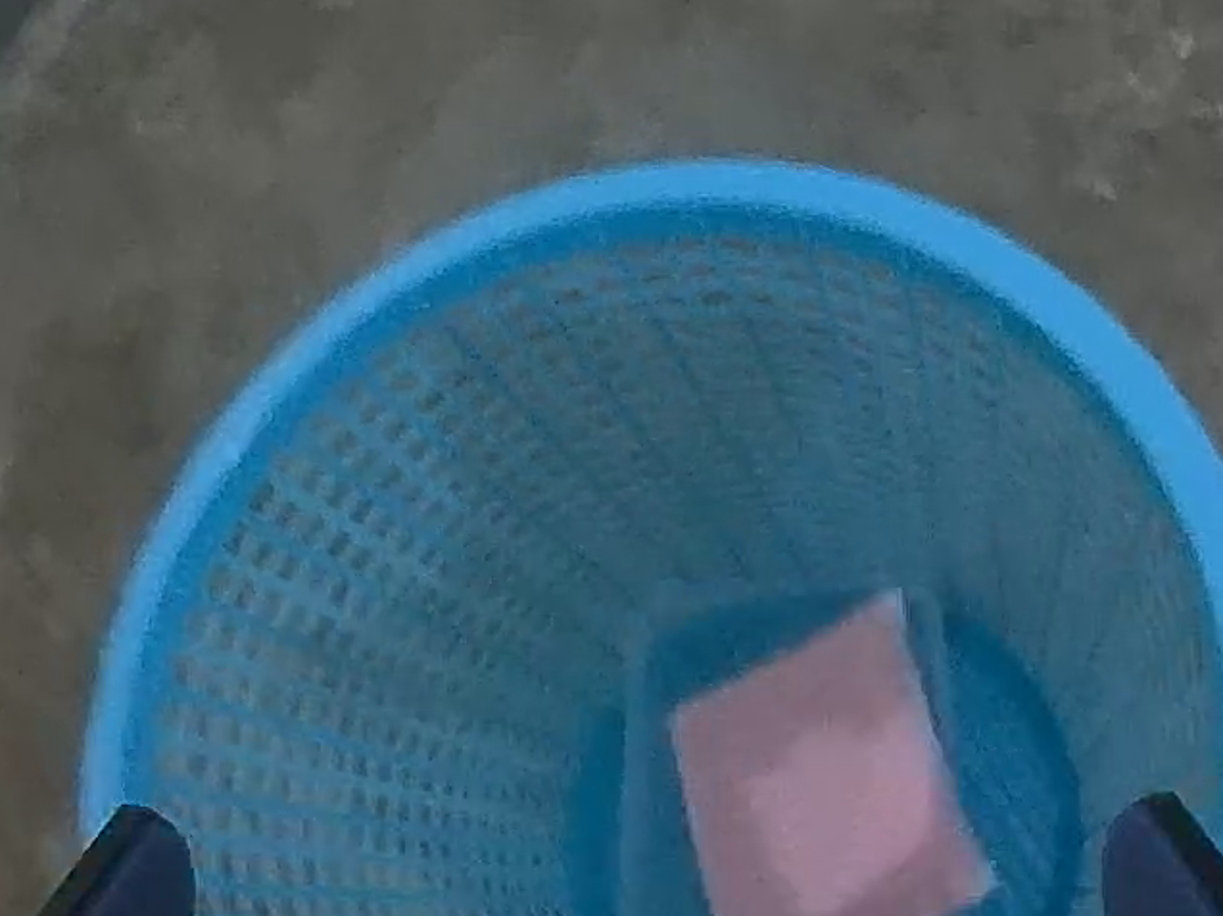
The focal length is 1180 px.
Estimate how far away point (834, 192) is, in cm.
23.3
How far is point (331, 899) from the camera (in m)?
0.298
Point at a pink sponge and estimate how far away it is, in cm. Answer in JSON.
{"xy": [816, 778], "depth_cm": 34.9}
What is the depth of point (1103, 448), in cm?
21.9
